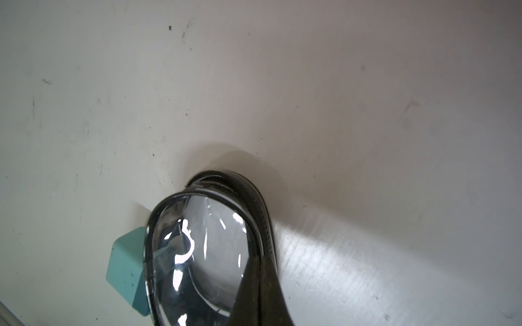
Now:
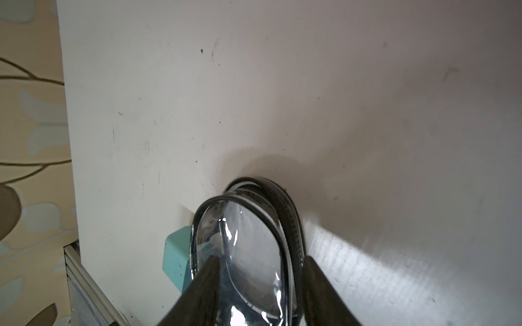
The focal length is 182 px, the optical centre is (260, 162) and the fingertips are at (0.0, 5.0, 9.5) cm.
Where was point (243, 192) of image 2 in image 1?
[210, 184]
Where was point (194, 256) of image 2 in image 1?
[150, 264]
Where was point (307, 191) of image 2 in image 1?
[278, 197]
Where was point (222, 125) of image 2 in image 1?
[189, 118]
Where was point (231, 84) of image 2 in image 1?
[203, 74]
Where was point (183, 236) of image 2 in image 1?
[136, 239]
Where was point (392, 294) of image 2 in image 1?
[345, 294]
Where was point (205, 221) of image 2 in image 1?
[163, 221]
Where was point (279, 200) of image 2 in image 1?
[249, 195]
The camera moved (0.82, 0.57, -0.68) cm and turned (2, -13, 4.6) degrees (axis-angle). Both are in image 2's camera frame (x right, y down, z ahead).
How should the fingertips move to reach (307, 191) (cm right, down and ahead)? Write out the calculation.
Match in image 1: (278, 197)
Lens distortion: small
Without the rotation = (278, 197) rotated by (-2, 13, -4.6) degrees = (325, 202)
Shift in x = 325 - 307 = 18 px
Pixels from centre = 325 - 260 = 65 px
Depth = (focal length × move right - pixels from centre × move ahead) / shift = (182 × 0.82 - 65 × (-0.68)) / 18 = (149.24 - (-44.2)) / 18 = 193.44 / 18 = 10.7 cm
Right of the camera = (x - centre x) × depth / focal length = (307 - 260) × 10.7 / 182 = 2.8 cm
Down from the camera = (y - centre y) × depth / focal length = (191 - 162) × 10.7 / 182 = 1.7 cm
From the fingertips = (right, down, depth) - fingertips = (2.8, 1.7, 10.7) - (0.0, 5.0, 9.5) = (2.8, -3.3, 1.2) cm
Between the fingers? no
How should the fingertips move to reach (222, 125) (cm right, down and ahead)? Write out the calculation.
Match in image 1: (189, 118)
Lens distortion: small
Without the rotation = (189, 118) rotated by (-2, 13, -4.6) degrees = (231, 131)
Shift in x = 231 - 222 = 9 px, too small to triangulate
Depth ≈ 13.8 cm
Right of the camera ≈ -2.9 cm
Down from the camera ≈ -2.6 cm
From the fingertips = (right, down, depth) - fingertips = (-2.9, -2.6, 13.8) - (0.0, 5.0, 9.5) = (-2.9, -7.6, 4.3) cm
Between the fingers? no
